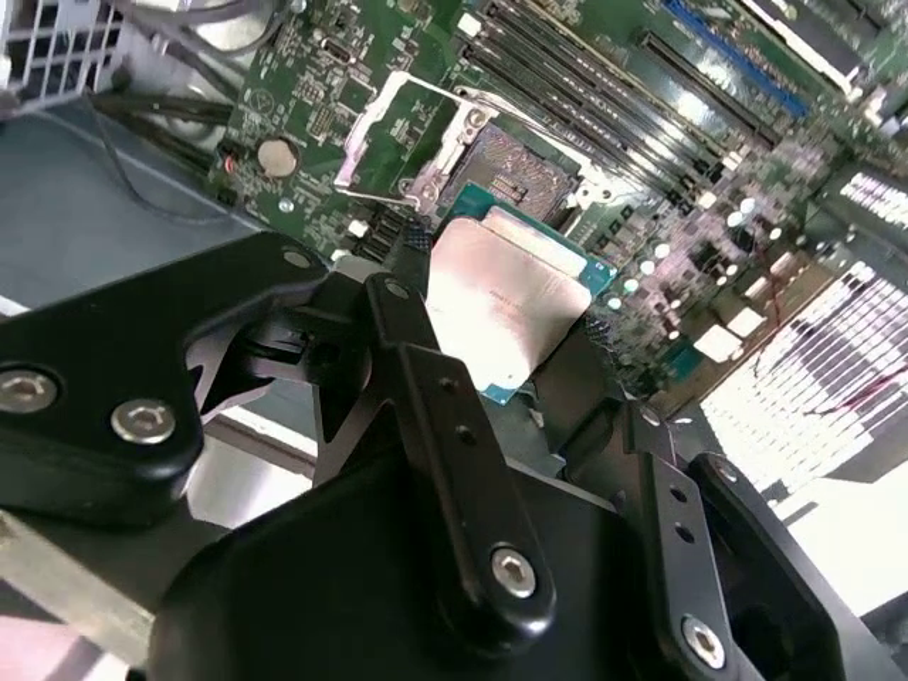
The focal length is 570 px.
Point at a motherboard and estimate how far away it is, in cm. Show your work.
Pixel: (667, 134)
Edge pixels: (231, 197), (815, 197)
Size in the image = 815 - 231 = 584 px
Actual size ≈ 32.0 cm
Depth = focal length * actual size / size in the image = 570 * 32.0 / 584 = 31.2 cm
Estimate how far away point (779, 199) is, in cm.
30.5
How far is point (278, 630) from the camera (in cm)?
5.2
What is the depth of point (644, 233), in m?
0.318
